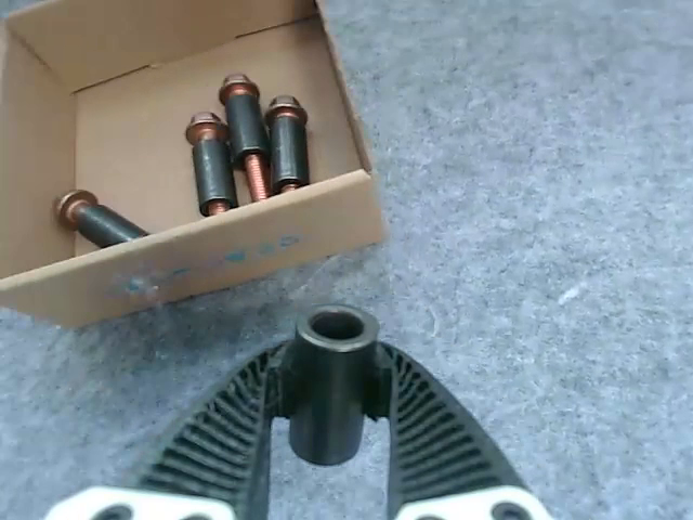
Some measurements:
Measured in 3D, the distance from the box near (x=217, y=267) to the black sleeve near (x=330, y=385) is eleven centimetres.
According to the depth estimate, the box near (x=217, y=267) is twenty centimetres from the camera.
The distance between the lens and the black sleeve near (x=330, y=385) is eleven centimetres.
